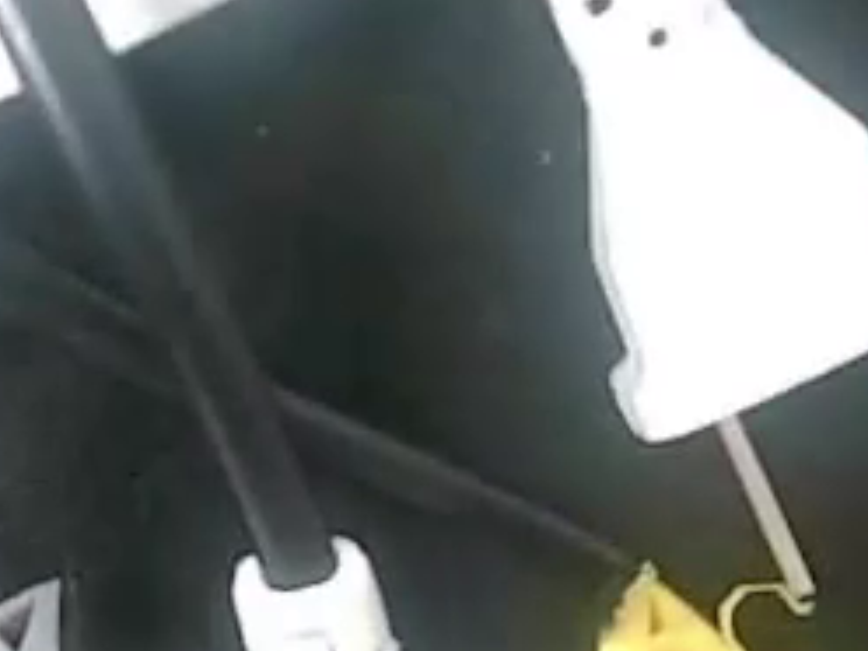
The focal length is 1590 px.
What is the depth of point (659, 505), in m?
0.116
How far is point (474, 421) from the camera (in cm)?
11.6
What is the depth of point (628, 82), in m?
0.090
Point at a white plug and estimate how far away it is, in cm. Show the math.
Position in the image: (768, 253)
Opposite edges: (610, 301), (849, 113)
Apparent size = sqrt((849 - 610)^2 + (301 - 113)^2) = 304 px
Physical size ≈ 1.7 cm
Depth = focal length * physical size / apparent size = 1590 * 1.7 / 304 = 8.9 cm
